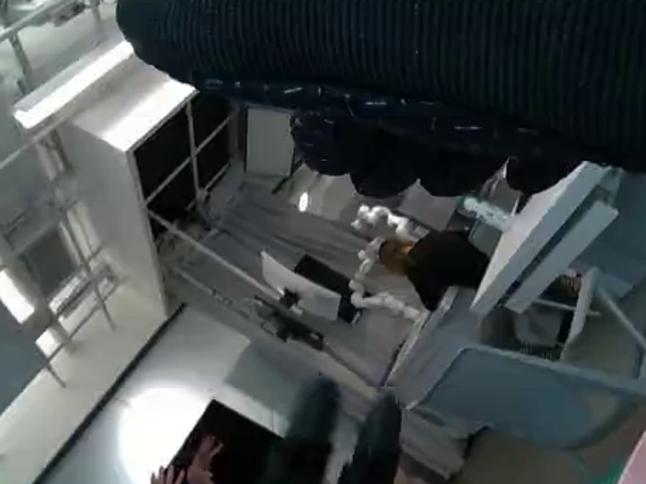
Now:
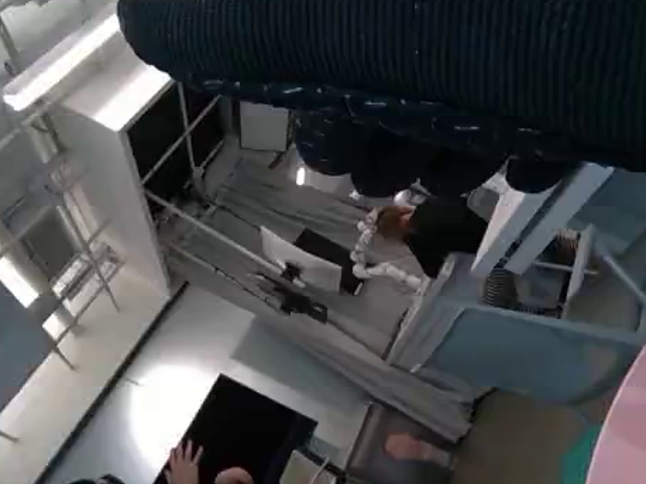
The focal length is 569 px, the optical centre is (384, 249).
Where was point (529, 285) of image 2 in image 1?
[528, 322]
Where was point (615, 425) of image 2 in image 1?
out of view
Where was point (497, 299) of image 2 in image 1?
[495, 336]
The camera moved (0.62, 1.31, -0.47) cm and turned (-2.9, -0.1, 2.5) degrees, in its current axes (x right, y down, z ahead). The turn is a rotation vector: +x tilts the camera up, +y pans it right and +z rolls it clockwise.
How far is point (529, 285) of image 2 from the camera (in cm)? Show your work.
Same point in image 1: (528, 322)
Lens distortion: small
With the camera's turn undone = (528, 322) rotated by (2.9, 0.1, -2.5) degrees = (531, 287)
Parallax in x = 531 - 529 = 2 px, too small to triangulate
Depth ≈ 294.3 cm
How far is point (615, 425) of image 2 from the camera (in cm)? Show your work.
Same point in image 1: out of view, so can't triangulate
Depth ≈ 32.3 cm
